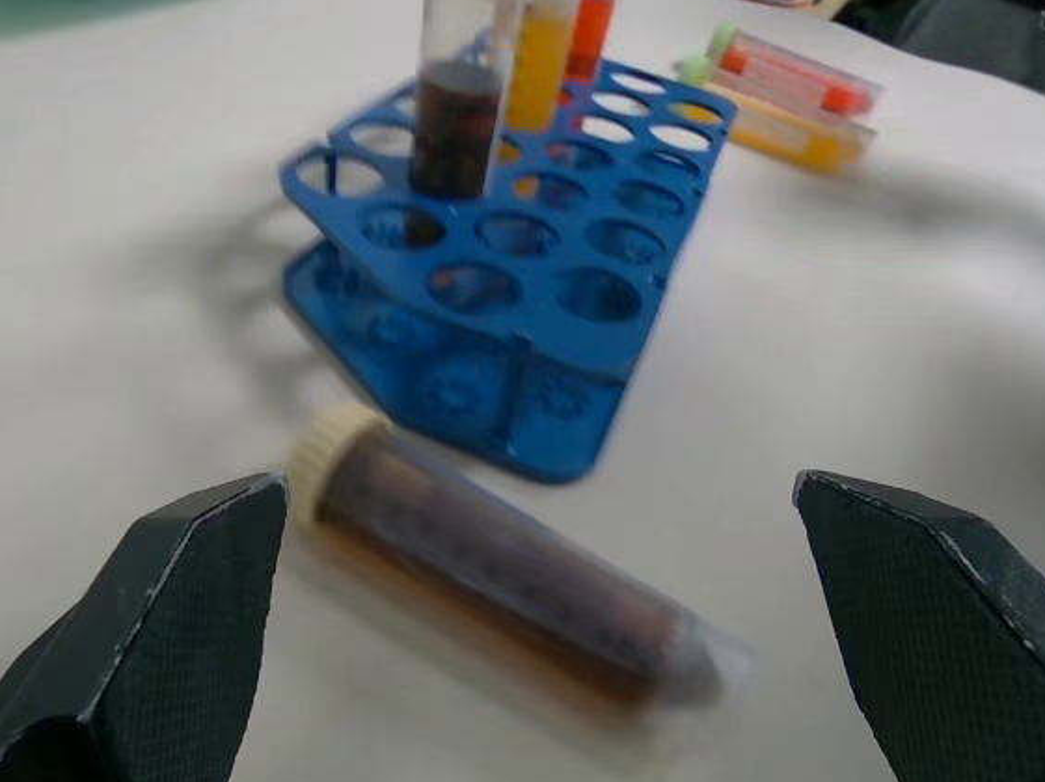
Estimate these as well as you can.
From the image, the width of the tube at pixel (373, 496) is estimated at 2.7 cm.
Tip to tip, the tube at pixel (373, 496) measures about 12.0 cm.
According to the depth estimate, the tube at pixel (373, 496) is 17.9 cm from the camera.
